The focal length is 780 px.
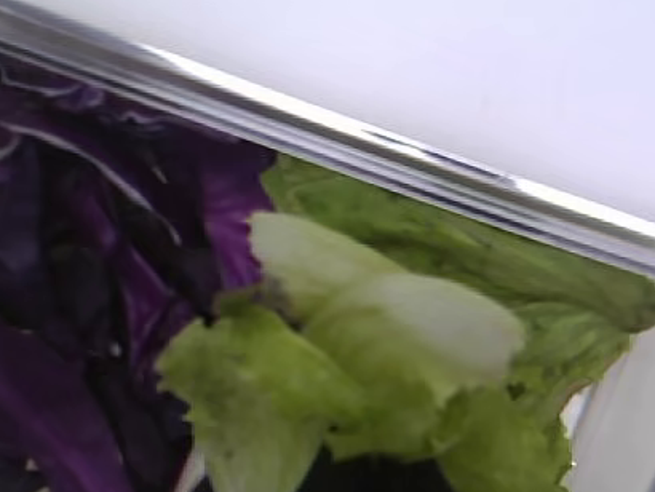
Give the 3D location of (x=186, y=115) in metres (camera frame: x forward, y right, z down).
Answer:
(0.167, -0.029, -0.027)

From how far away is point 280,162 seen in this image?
167 millimetres

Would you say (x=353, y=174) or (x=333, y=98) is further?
(x=333, y=98)

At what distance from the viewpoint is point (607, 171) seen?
7.04 inches

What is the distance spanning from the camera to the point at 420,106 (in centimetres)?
18.3

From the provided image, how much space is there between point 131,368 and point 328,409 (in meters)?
0.075

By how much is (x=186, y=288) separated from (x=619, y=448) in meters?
0.112

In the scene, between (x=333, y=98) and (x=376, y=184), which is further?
(x=333, y=98)

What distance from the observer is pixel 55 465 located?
18.0cm

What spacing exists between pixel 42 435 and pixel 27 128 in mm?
66

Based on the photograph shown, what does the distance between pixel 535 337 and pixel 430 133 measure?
2.17 inches

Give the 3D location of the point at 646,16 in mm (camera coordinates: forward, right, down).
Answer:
(172, 71, -51)

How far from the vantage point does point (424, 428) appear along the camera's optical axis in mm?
111

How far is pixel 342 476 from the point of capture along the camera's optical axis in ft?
0.323

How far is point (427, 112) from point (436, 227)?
0.121ft

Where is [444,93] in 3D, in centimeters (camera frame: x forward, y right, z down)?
(18.2, 2.7, -3.6)

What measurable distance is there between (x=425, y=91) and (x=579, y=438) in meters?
0.093

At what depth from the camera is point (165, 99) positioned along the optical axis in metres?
0.166

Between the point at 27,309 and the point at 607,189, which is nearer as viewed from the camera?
the point at 27,309

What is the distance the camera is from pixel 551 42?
6.95 inches

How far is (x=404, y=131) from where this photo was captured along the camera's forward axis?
18.5 centimetres
